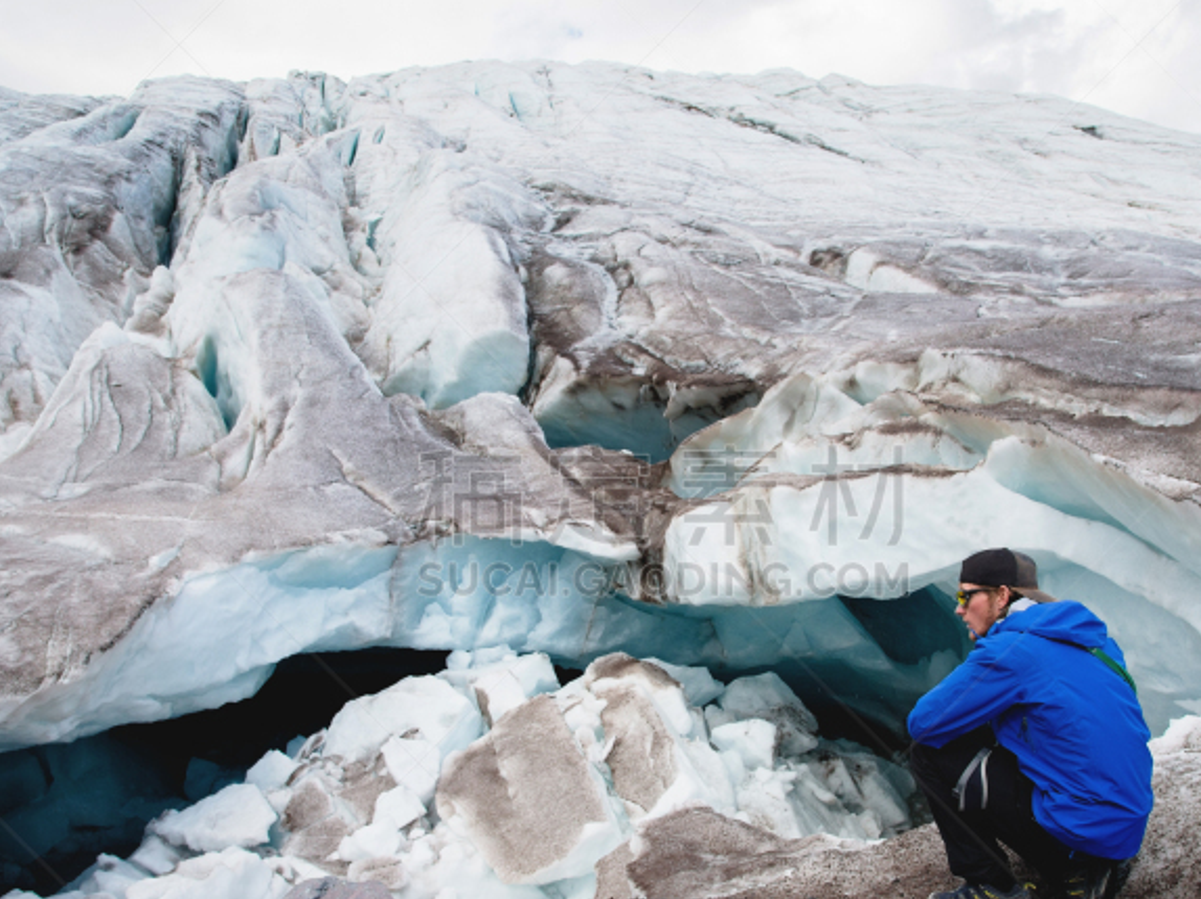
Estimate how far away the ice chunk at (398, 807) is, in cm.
473.8
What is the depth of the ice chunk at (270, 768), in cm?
512.1
